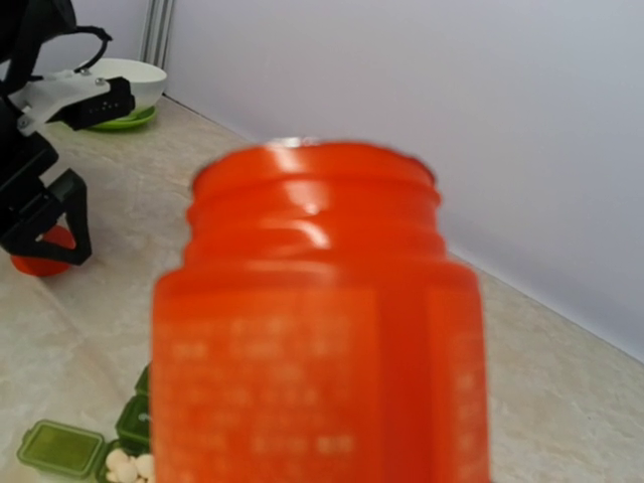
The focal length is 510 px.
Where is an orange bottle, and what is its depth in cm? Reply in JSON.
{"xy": [318, 347], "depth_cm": 5.5}
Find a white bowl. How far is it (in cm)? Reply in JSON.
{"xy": [146, 77], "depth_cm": 69.0}
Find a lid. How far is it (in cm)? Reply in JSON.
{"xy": [56, 448], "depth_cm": 23.6}
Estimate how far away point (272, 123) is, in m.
0.75
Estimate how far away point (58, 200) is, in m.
0.31
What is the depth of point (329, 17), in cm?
64.8
